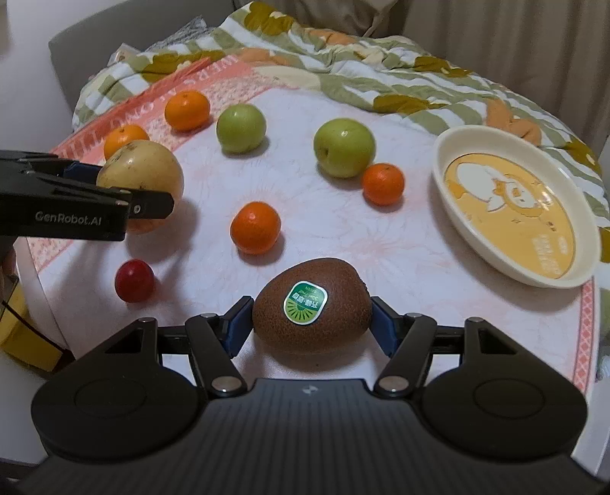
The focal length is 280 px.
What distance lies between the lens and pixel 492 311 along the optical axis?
17.3 cm

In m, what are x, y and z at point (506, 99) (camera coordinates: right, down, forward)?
(0.738, -0.503, 0.781)

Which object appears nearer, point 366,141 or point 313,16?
point 366,141

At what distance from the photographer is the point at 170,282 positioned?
0.20 metres

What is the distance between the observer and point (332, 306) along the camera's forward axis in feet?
0.39

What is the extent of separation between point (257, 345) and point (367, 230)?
119mm

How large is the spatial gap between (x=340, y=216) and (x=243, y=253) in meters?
0.08

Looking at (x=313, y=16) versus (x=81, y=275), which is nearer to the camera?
(x=81, y=275)

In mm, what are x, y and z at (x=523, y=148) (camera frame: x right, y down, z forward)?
(252, -101, 251)

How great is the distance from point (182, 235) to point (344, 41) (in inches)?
42.56

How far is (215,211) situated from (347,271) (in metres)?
0.15

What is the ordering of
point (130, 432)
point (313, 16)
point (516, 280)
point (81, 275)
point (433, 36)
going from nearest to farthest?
point (130, 432), point (516, 280), point (81, 275), point (433, 36), point (313, 16)

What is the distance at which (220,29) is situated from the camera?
950mm

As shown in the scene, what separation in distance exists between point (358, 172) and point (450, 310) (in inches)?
5.35

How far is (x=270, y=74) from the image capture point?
751mm

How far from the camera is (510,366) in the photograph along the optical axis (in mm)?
53

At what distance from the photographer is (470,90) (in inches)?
30.93

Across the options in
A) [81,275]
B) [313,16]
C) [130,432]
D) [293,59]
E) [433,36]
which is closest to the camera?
[130,432]

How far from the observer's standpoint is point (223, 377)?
0.196 feet

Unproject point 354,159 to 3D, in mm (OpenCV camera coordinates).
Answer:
(38, -62, 229)

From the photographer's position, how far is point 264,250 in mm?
198

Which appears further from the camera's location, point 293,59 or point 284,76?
point 293,59

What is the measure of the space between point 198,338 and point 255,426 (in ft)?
0.14
